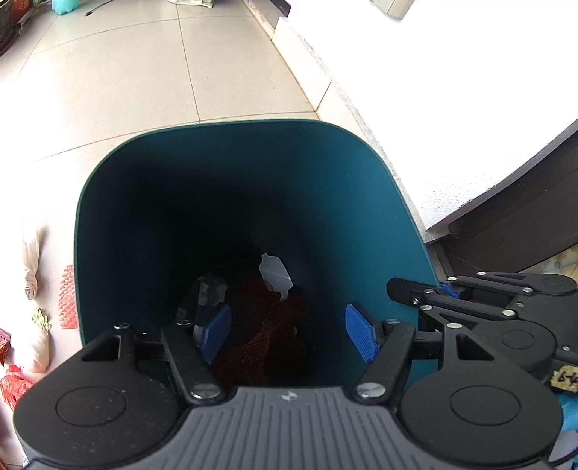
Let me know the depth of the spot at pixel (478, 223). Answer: 16.6 in
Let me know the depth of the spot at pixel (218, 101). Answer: 23.2 in
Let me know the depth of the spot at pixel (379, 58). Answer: 17.6 in
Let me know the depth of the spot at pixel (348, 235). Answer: 11.0 in
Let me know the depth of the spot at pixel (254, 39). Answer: 29.6 in
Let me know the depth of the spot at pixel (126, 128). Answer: 19.4 in
